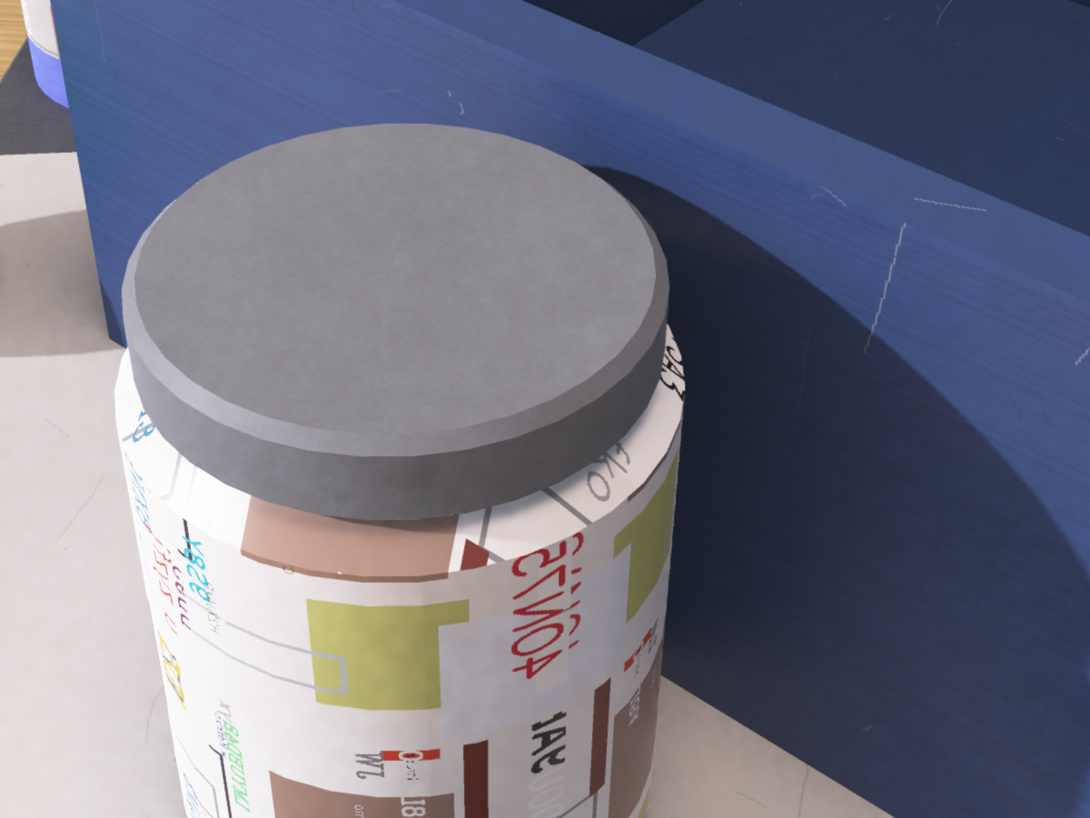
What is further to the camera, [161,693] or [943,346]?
[161,693]

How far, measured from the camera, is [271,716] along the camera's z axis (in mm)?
266

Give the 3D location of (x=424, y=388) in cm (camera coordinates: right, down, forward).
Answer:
(-1.5, -0.3, 23.9)

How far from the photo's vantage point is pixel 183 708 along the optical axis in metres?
0.285

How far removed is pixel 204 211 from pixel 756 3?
31.3cm

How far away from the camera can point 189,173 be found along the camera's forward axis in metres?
0.371

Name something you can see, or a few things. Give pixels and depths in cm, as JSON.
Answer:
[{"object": "jar", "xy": [404, 478], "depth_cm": 23.5}]

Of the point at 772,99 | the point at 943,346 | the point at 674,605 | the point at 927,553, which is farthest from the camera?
the point at 772,99

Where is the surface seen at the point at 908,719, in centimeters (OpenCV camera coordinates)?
(6.1, 5.2, 31.4)

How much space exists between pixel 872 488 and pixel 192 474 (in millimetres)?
107

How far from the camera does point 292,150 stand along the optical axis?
281 mm

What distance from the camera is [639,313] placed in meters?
0.252

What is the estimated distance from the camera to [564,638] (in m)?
0.261

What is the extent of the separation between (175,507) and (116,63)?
14.7cm

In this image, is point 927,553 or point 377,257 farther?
point 927,553

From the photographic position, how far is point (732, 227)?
11.09 inches

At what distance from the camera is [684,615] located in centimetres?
34.0

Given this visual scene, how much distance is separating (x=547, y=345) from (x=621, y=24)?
28.9 centimetres
